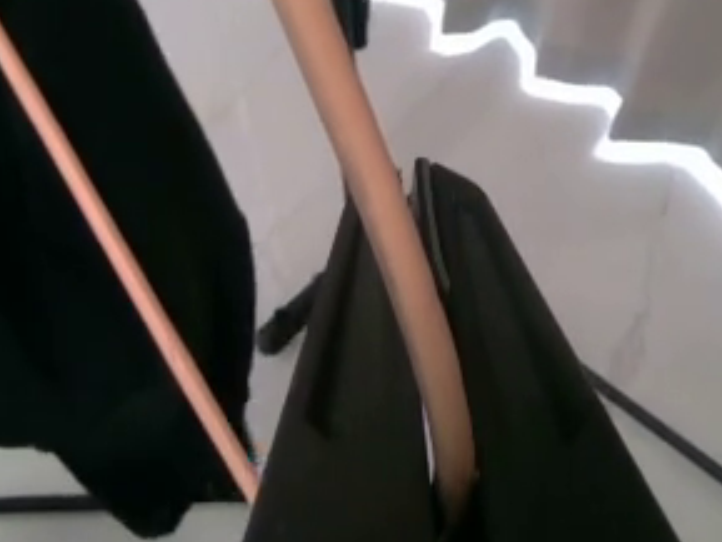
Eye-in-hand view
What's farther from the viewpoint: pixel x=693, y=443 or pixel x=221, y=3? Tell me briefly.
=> Pixel x=221, y=3 is further.
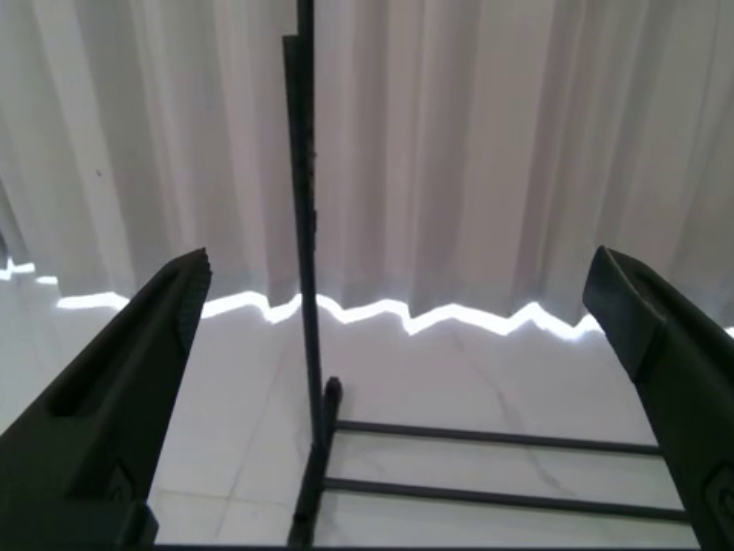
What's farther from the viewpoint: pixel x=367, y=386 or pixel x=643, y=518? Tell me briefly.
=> Pixel x=367, y=386 is further.
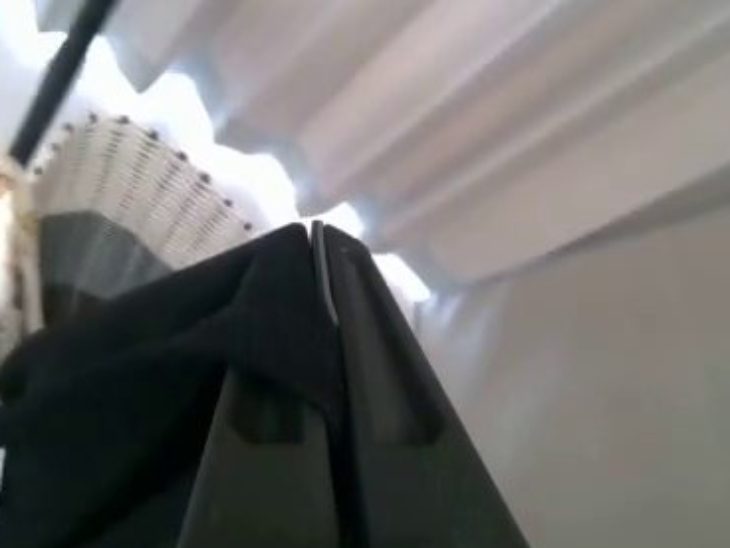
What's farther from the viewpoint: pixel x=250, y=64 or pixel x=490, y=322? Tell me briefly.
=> Pixel x=490, y=322 is further.
